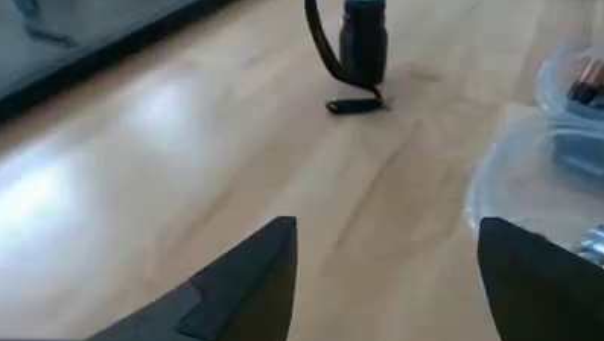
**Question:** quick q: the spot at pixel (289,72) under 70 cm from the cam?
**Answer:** Yes.

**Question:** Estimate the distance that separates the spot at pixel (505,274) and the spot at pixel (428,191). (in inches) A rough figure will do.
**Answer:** 6 in.

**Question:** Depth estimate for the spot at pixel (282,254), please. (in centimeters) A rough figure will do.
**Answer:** 9 cm.

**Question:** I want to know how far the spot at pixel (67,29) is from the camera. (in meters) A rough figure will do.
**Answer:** 2.20 m.

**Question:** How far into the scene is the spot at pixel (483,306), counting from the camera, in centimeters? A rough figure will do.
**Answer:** 20 cm.

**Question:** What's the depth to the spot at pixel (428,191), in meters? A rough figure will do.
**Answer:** 0.25 m.

